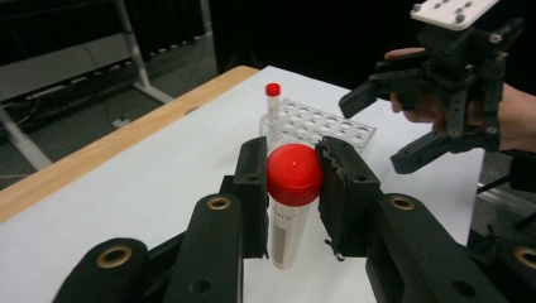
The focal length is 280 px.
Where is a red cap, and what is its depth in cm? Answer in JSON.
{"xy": [295, 171], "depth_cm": 8.6}
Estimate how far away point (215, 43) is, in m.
1.571
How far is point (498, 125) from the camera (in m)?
0.200
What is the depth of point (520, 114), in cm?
24.1
